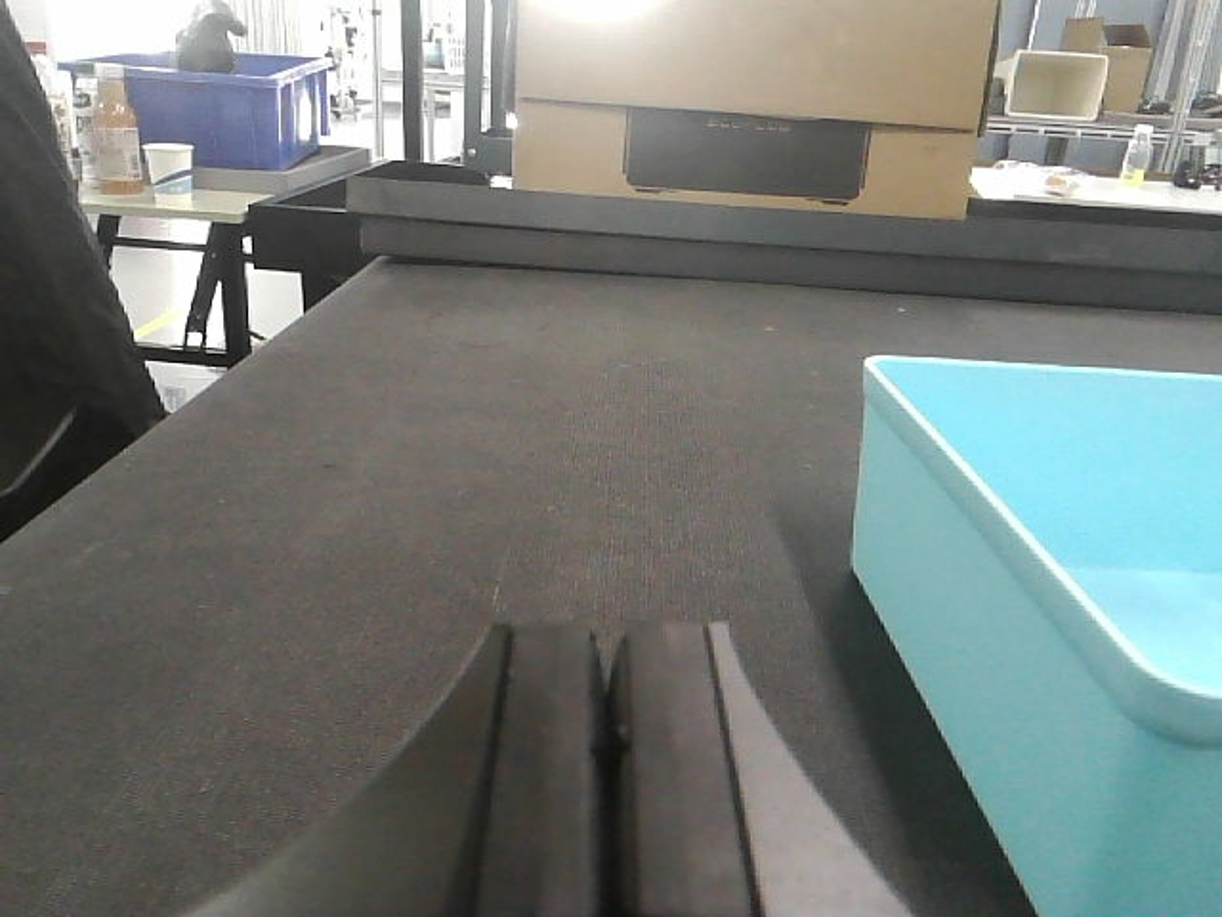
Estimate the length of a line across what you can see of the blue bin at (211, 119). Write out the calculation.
Physical span ≈ 13.8 cm
Opposite edges: (211, 73), (211, 167)
Apparent span = 167 - 73 = 94 px
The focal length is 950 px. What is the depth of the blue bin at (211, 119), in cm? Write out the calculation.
Depth = focal length · physical span / apparent span = 950 · 13.8 / 94 = 139.5 cm
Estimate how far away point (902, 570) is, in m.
0.37
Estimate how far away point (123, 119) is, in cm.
140.1
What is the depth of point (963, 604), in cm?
31.4
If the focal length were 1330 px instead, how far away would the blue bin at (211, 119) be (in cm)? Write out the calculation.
Depth = focal length · physical span / apparent span = 1330 · 13.8 / 94 = 195.3 cm
